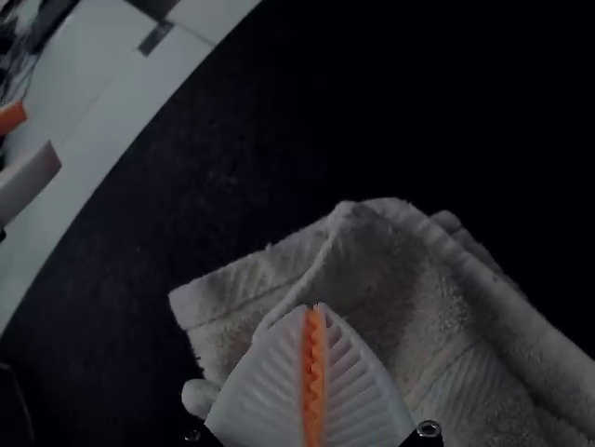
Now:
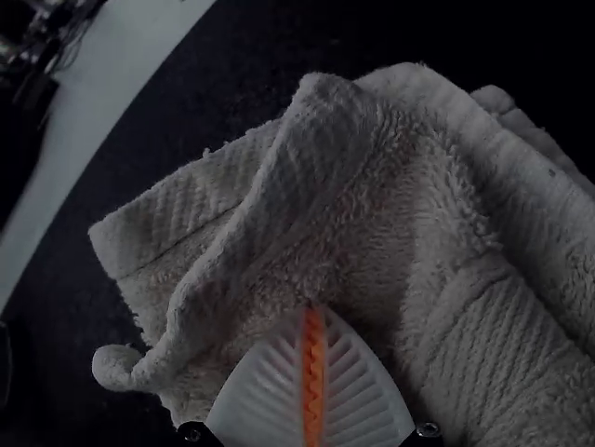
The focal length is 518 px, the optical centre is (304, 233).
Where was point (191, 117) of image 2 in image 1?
[186, 194]
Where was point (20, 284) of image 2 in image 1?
[11, 328]
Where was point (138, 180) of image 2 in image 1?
[140, 245]
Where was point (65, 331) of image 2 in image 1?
[80, 376]
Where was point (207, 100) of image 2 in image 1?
[201, 179]
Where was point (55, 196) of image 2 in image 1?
[32, 242]
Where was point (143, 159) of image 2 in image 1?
[141, 226]
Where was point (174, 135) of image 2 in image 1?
[171, 208]
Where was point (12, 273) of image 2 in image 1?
out of view
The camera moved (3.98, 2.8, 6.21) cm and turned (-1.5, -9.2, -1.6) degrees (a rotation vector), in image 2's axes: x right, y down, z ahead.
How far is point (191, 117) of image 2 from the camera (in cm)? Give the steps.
Match in image 1: (186, 194)
Lens distortion: small
With the camera's turn undone = (186, 194) rotated by (1.5, 9.2, 1.6) degrees = (272, 179)
Disparity in x = 272 − 191 = 81 px
Pixels from centre = 272 − 304 = -32 px
Depth = (focal length × move right − pixels from centre × move ahead) ÷ disparity = (518 × 3.98 − (-32) × 6.21) ÷ 81 = (2061.64 − (-198.72)) ÷ 81 = 2260.36 ÷ 81 = 27.9 cm
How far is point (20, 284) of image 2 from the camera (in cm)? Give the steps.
Match in image 1: (11, 328)
Lens distortion: too large to triangulate
Depth ≈ 40.2 cm
